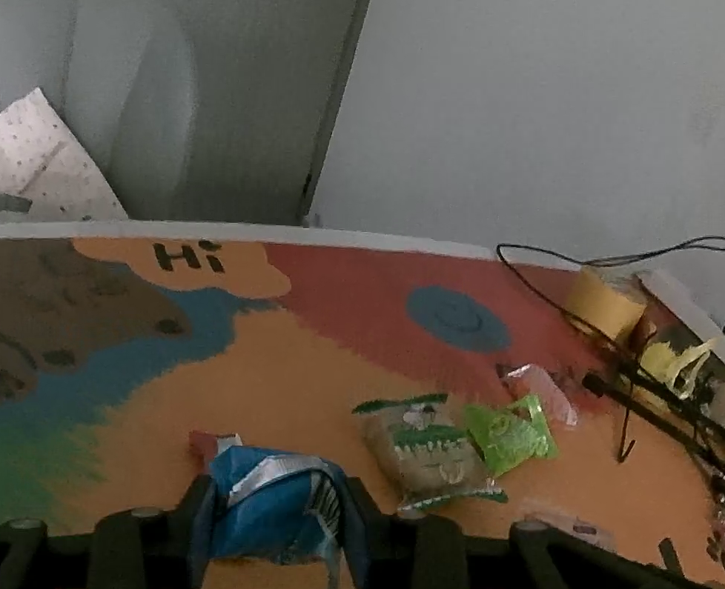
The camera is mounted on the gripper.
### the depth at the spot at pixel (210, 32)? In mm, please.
approx. 1613 millimeters

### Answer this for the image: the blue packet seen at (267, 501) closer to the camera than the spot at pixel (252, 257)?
yes

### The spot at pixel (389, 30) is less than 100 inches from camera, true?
yes

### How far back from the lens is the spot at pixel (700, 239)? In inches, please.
approx. 31.2 inches

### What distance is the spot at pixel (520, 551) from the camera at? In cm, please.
approx. 8.8 centimeters

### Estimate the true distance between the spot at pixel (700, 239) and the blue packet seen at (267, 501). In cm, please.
approx. 90.1 centimeters

